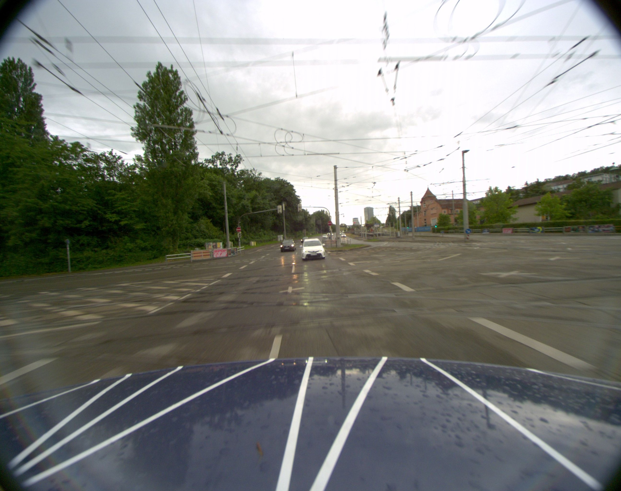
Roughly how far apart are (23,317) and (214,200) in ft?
131

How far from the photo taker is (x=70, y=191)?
2188cm

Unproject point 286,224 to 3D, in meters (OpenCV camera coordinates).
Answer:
(-8.68, -8.12, 75.47)

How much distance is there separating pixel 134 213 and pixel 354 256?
24812 mm

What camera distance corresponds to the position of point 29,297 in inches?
348

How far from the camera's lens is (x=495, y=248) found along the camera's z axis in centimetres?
960

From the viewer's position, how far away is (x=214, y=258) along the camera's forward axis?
24224 millimetres

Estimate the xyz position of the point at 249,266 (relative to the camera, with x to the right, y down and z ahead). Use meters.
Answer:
(-4.32, 1.31, 15.07)

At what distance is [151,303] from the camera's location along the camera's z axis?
6714 millimetres

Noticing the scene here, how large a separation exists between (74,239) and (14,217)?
5400mm

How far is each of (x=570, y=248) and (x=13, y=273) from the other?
36.6 meters

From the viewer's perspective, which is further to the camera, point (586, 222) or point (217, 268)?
point (586, 222)

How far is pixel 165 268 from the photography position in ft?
55.9

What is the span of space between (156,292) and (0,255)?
2241cm

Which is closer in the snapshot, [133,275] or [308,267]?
[308,267]

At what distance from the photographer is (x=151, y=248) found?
80.4 feet

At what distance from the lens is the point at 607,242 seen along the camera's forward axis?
946cm

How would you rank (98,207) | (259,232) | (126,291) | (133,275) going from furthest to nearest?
(259,232)
(98,207)
(133,275)
(126,291)

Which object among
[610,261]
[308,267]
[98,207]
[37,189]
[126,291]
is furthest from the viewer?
[98,207]

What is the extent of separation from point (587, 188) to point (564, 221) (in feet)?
79.2

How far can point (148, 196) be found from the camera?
28736 mm

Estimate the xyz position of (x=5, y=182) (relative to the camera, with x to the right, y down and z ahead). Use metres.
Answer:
(-27.31, -5.87, 19.45)

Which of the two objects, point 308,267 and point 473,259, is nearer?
point 473,259
